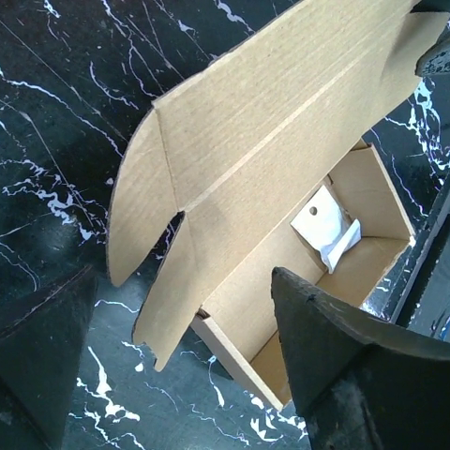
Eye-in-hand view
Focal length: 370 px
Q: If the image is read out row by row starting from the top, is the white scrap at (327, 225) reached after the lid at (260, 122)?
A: Yes
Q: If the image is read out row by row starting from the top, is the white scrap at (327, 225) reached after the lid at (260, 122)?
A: Yes
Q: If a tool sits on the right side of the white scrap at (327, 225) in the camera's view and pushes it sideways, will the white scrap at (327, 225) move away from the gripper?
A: No
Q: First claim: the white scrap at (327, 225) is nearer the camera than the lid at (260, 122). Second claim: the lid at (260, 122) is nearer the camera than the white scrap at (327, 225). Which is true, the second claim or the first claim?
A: The second claim
